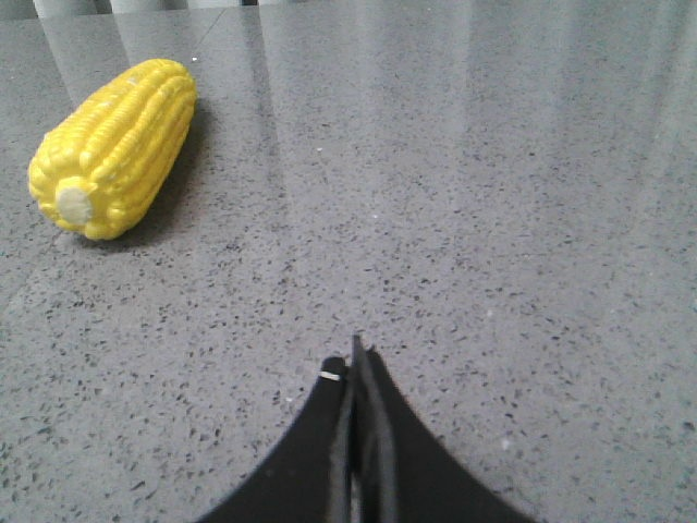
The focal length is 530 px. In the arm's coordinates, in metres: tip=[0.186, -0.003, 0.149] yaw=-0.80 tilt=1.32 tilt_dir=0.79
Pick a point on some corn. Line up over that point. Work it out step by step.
Corn: at (100, 168)
Going straight down, the gripper lands at: (374, 505)
Error right in the image ≈ -0.101 m
Error up in the image ≈ 0.120 m
Image right, in the arm's axes = (cos(yaw), sin(yaw)) = (cos(-0.80), sin(-0.80)) = (0.697, -0.717)
Image up, in the arm's axes = (-sin(yaw), cos(yaw)) = (0.717, 0.697)
Move = error right × image right + error up × image up = -0.101 × (0.697, -0.717) + 0.120 × (0.717, 0.697) = (0.016, 0.156) m
Target = tip + move = (0.186, -0.003) + (0.016, 0.156) = (0.202, 0.153) m
Length of the move = √(0.016² + 0.156²) = 0.157 m
Lined up before the move (within 0.02 m)? 0.157 ≥ 0.02, so no
